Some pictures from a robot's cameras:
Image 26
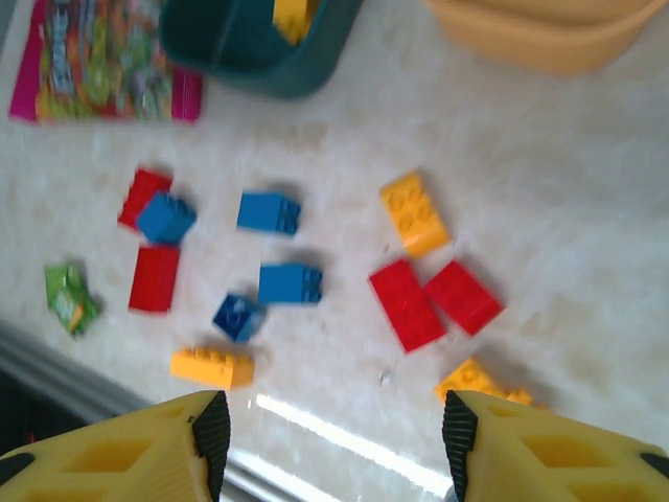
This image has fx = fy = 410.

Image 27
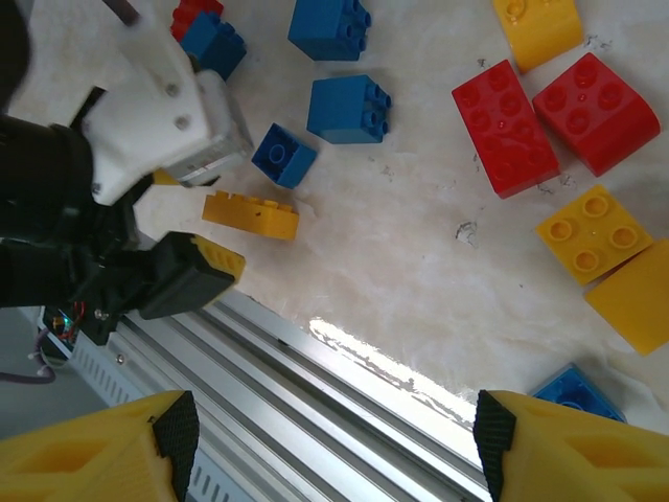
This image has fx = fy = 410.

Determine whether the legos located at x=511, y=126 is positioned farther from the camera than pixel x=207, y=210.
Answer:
No.
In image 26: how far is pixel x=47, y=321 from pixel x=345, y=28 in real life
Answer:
44.3 cm.
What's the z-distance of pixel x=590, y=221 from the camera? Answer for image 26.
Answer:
27.5 cm.
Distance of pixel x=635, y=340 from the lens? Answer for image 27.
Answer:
16.5 cm.
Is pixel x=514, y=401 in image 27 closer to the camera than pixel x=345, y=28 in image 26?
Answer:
Yes.
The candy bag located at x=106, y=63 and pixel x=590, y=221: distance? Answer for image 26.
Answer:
46.6 cm.
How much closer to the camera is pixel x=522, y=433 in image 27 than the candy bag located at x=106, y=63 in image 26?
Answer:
34.7 cm.
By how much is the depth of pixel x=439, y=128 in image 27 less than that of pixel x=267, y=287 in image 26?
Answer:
7.9 cm.
